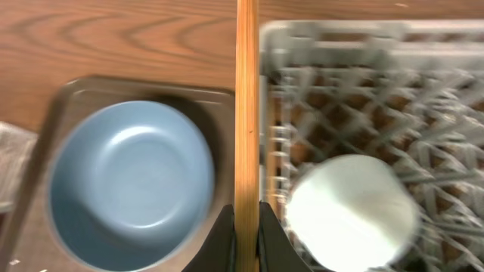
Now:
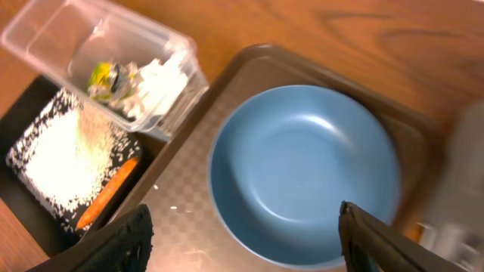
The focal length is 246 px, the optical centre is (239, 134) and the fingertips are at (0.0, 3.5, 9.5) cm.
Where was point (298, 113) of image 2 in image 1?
[123, 129]
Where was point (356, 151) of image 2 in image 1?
[180, 142]
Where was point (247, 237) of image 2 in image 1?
[117, 263]
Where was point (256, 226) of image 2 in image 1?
[125, 246]
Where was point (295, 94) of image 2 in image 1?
[111, 115]
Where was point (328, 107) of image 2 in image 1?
[143, 115]
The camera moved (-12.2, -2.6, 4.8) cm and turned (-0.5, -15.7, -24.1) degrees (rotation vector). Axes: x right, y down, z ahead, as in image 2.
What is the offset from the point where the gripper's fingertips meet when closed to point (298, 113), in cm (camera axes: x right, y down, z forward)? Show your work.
In image 1: (123, 129)
Lens distortion: small
Without the rotation = (123, 129) rotated by (0.5, 15.7, 24.1) degrees = (207, 97)
Disparity in x = 207 - 298 = -91 px
Pixels from centre = 207 - 239 = -32 px
Depth = (focal length * move right - pixels from centre * move ahead) / disparity = (246 * (-12.2) - (-32) * 4.8) / (-91) = (-3001.2 - (-153.6)) / (-91) = -2847.6 / (-91) = 31.3 cm
Right of the camera = (x - centre x) * depth / focal length = (298 - 239) * 31.3 / 246 = 7.5 cm
Down from the camera = (y - centre y) * depth / focal length = (113 - 134) * 31.3 / 246 = -2.7 cm
From the fingertips = (right, down, depth) - fingertips = (7.5, -2.7, 31.3) - (0.0, 3.5, 9.5) = (7.5, -6.2, 21.8) cm
Would the fingertips close on that exact spot? no
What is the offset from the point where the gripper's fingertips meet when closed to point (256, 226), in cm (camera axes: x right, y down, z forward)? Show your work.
In image 1: (125, 246)
Lens distortion: small
Without the rotation = (125, 246) rotated by (0.5, 15.7, 24.1) degrees = (167, 195)
Disparity in x = 167 - 256 = -89 px
Pixels from centre = 167 - 239 = -72 px
Depth = (focal length * move right - pixels from centre * move ahead) / disparity = (246 * (-12.2) - (-72) * 4.8) / (-89) = (-3001.2 - (-345.6)) / (-89) = -2655.6 / (-89) = 29.8 cm
Right of the camera = (x - centre x) * depth / focal length = (256 - 239) * 29.8 / 246 = 2.1 cm
Down from the camera = (y - centre y) * depth / focal length = (226 - 134) * 29.8 / 246 = 11.1 cm
From the fingertips = (right, down, depth) - fingertips = (2.1, 11.1, 29.8) - (0.0, 3.5, 9.5) = (2.1, 7.6, 20.3) cm
Would the fingertips close on that exact spot? no
